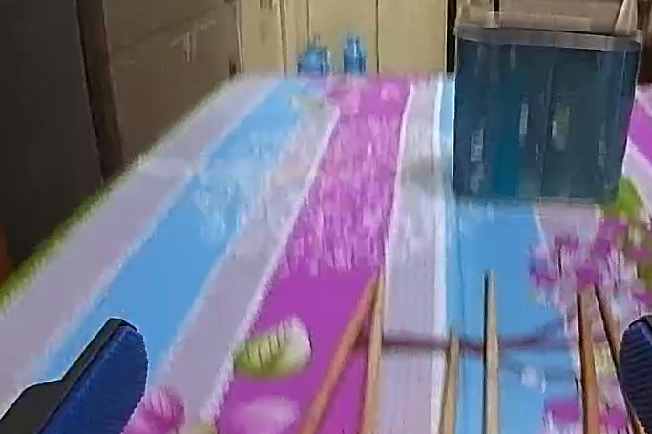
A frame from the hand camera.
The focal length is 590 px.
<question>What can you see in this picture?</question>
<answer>A table with a striped, floral-patterned covering holds several thin wooden sticks and a slotted container, with a gripper's fingers at the lower edges.</answer>
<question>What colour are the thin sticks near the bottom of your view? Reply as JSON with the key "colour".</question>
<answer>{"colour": "light brown"}</answer>
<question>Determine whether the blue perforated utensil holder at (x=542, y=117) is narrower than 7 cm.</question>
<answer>no</answer>
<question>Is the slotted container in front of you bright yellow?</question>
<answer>No, the slotted container is a dark teal blue.</answer>
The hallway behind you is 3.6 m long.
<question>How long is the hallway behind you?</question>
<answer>3.6 m</answer>
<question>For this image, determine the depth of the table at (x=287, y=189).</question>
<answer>about 51.4 cm</answer>
